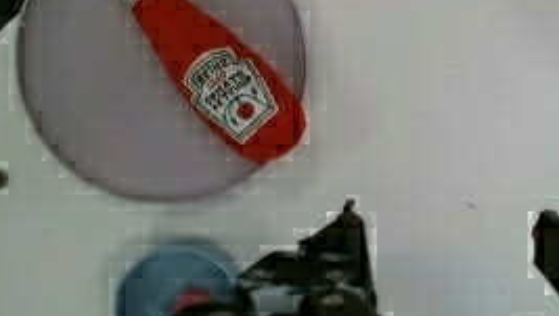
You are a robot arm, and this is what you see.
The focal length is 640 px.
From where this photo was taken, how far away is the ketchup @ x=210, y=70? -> The depth is 0.516 m.
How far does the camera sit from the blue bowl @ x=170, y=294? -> Close to 0.576 m.
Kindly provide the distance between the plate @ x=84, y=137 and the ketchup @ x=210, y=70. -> Around 0.138 m, point to point.
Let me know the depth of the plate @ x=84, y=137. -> 0.576 m or so.
